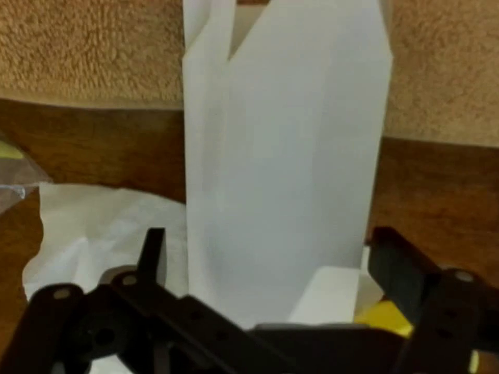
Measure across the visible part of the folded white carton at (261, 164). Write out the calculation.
Physical size ≈ 7.6 cm
Endpoints: (185, 164), (377, 164)
Size in pixels = 377 − 185 = 192 px
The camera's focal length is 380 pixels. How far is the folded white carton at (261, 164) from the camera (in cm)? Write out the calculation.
Distance from the camera = focal length × physical size ÷ size in pixels = 380 × 7.6 ÷ 192 = 15.0 cm
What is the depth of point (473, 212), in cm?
19.7
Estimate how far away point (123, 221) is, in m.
0.184
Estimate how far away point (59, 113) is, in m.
0.173
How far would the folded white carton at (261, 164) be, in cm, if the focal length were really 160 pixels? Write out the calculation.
Distance from the camera = focal length × physical size ÷ size in pixels = 160 × 7.6 ÷ 192 = 6.3 cm
